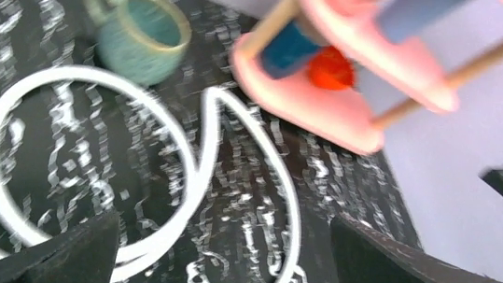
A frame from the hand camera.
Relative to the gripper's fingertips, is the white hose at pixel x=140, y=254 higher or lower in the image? lower
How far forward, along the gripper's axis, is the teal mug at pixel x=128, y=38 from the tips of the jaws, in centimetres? ~32.4 cm
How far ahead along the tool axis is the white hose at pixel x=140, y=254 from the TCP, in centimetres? ~9.0 cm
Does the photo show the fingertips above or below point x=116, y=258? above
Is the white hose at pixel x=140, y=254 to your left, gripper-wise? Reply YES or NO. YES
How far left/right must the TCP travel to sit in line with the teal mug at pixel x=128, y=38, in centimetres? left 12.0 cm
